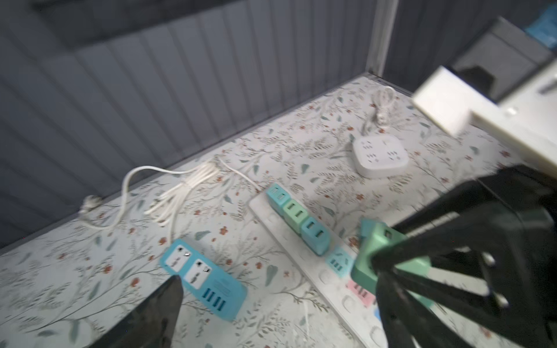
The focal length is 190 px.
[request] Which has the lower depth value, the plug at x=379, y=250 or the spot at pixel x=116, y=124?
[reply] The plug at x=379, y=250.
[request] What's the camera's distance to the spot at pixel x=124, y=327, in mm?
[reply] 65mm.
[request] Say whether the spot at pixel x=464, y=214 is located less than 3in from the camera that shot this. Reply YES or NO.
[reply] NO.
